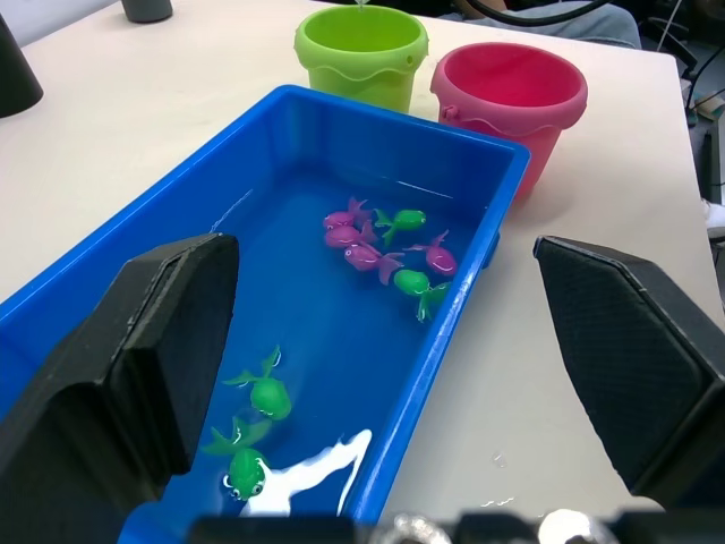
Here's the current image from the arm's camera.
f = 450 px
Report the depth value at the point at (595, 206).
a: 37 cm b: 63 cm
a
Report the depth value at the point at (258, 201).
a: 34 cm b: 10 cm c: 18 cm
a
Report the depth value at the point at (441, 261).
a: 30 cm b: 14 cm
a
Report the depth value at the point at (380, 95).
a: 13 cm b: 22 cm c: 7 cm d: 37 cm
d
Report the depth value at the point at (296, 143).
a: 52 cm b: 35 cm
b
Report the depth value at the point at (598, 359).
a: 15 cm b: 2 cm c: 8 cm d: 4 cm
c
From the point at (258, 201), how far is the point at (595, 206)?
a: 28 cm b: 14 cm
a
